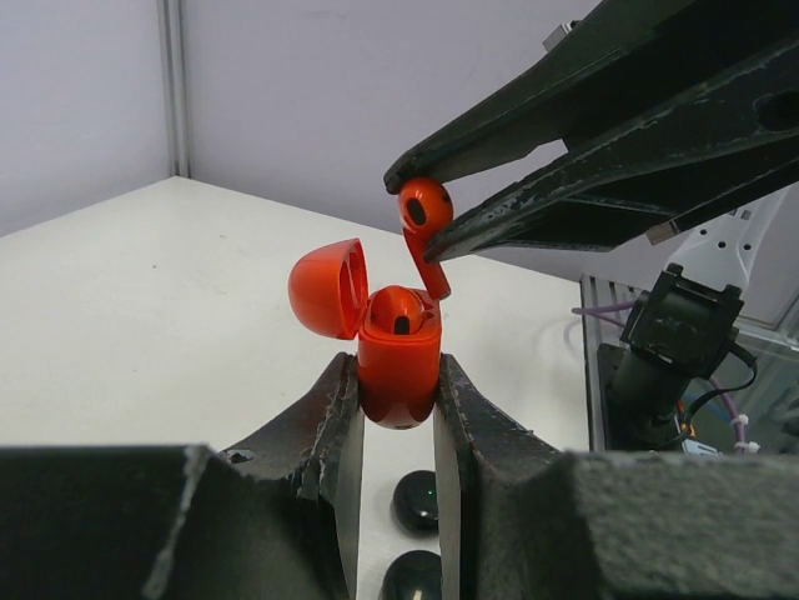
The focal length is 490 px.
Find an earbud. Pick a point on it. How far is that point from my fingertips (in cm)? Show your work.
Where the fingertips would meet: pixel (400, 364), depth ≈ 14.9 cm
Earbud: pixel (426, 205), depth ≈ 11.5 cm
Ahead = object depth - fingertip depth = 11.5 - 14.9 = -3.4 cm
Right of the fingertips ≈ 0.6 cm
Down from the fingertips ≈ -4.1 cm
Total distance = √(ahead² + right² + down²) = √((-3.4)² + 0.6² + (-4.1)²) = 5.4 cm
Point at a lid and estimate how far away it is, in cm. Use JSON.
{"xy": [328, 286], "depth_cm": 11.5}
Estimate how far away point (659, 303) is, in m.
0.423
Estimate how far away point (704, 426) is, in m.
0.496
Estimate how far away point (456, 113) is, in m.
0.716
